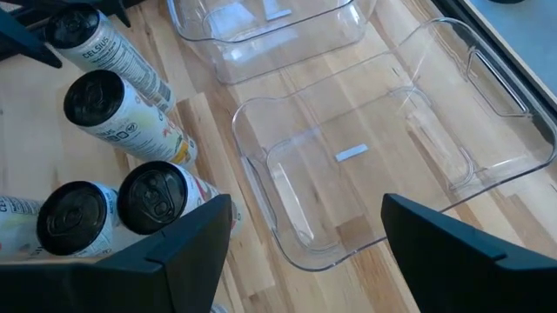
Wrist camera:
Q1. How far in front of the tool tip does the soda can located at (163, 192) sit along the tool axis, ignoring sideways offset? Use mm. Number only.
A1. 86

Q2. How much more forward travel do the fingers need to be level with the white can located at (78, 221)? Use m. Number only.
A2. 0.079

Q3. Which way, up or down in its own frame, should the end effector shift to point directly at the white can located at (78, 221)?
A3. down

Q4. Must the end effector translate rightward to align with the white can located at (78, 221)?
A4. No

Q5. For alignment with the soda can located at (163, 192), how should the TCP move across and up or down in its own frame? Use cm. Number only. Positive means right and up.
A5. (-9.8, -4.1)

